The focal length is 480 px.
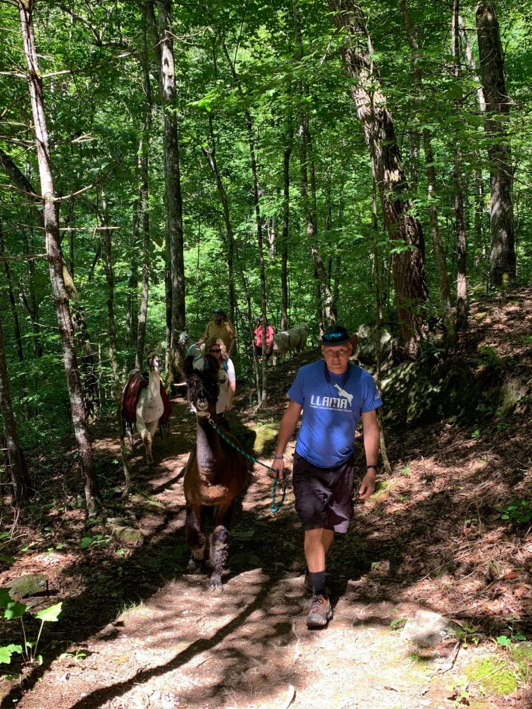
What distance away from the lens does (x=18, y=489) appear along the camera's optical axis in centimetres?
634

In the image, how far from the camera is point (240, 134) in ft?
46.1

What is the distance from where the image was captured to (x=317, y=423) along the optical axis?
397 centimetres

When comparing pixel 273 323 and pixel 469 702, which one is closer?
pixel 469 702

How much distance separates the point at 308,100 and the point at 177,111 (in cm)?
390

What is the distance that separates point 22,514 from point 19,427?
5.84 m

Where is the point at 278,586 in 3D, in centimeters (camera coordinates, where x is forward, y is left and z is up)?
(486, -13, -232)

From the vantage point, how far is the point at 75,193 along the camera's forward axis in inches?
225

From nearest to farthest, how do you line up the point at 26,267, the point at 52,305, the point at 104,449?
the point at 104,449 → the point at 26,267 → the point at 52,305

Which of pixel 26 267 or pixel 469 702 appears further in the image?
pixel 26 267

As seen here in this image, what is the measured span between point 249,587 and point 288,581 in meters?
0.41

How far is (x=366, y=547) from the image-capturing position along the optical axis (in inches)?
214

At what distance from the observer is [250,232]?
2298 cm

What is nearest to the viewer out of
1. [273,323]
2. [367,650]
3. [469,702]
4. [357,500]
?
[469,702]

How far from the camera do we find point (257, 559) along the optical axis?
5590mm

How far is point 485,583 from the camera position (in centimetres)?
393

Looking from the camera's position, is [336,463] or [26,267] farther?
[26,267]

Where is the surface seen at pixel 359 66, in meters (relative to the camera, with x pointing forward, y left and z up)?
(6.28, -1.21, 3.73)

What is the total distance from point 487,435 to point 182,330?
813cm

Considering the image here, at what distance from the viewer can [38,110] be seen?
18.4 feet

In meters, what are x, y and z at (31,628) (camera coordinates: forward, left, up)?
(3.94, 1.91, -2.23)

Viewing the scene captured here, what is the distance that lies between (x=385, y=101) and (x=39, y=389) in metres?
10.8

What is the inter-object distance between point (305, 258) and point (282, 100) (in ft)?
34.3
